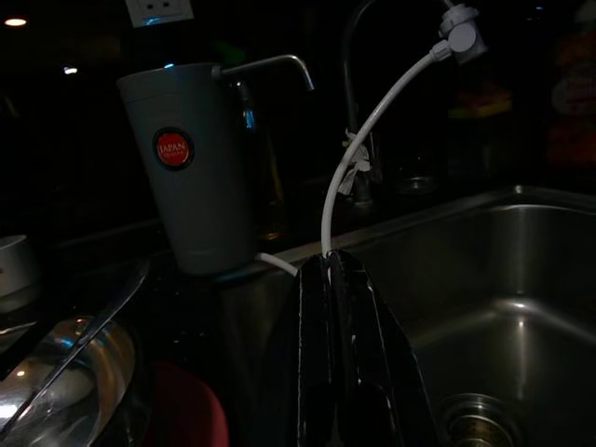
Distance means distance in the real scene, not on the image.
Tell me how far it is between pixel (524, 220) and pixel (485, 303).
Around 146 millimetres
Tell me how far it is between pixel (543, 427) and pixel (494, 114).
Around 455 millimetres
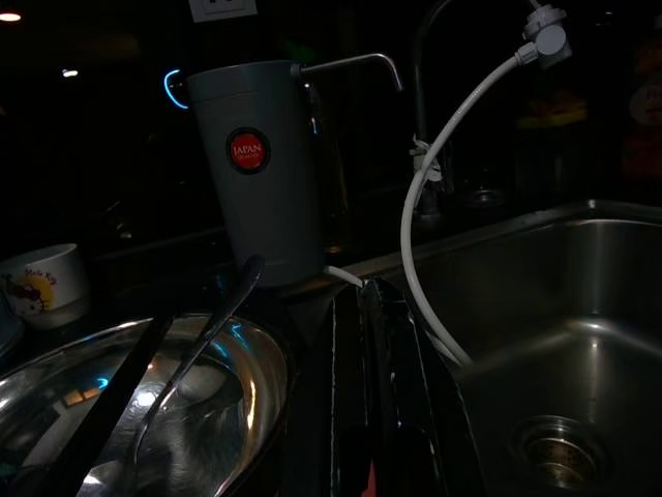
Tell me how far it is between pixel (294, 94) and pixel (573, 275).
Around 490 millimetres
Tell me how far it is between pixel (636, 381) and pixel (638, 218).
Around 224 millimetres
